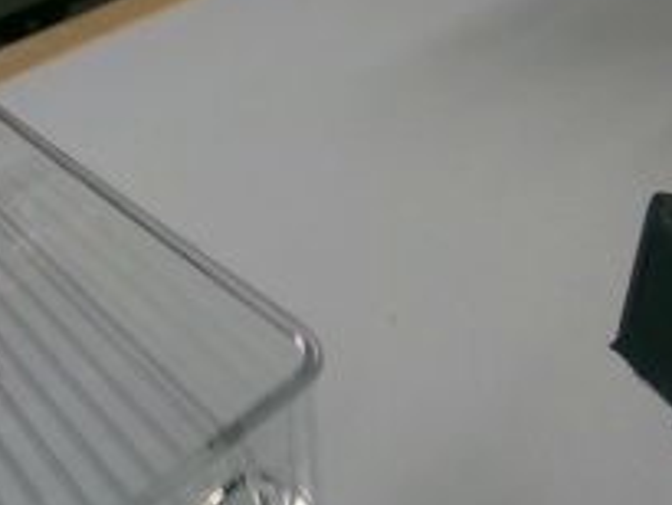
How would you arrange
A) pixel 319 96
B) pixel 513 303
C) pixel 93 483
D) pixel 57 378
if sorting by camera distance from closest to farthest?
pixel 93 483 → pixel 57 378 → pixel 513 303 → pixel 319 96

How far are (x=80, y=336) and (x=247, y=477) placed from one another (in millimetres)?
131

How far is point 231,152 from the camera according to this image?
0.339 meters

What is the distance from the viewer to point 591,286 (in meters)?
0.259

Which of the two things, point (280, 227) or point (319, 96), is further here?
point (319, 96)

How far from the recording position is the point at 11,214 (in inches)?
12.08

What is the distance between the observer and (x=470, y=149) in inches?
12.91

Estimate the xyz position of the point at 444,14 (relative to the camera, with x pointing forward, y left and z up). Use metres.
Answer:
(0.439, -0.064, 0.143)

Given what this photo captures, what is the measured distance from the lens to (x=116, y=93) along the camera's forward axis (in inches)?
15.44

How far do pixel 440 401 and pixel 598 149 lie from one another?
0.155 metres

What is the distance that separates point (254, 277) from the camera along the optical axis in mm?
271

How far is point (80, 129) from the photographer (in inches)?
14.37

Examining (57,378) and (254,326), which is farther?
(57,378)

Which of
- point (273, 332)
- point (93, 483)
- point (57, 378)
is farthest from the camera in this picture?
point (57, 378)

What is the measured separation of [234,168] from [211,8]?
0.202 metres

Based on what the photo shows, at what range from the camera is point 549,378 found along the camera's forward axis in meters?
0.229

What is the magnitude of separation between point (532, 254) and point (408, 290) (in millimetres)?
50

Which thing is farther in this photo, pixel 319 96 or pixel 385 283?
pixel 319 96

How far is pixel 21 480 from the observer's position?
0.204 meters

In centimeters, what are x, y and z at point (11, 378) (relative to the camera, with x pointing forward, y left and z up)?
(23.4, 11.2, -4.4)

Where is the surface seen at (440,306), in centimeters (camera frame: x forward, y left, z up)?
(25.5, -3.6, -1.9)

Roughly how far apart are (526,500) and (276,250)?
13.0cm
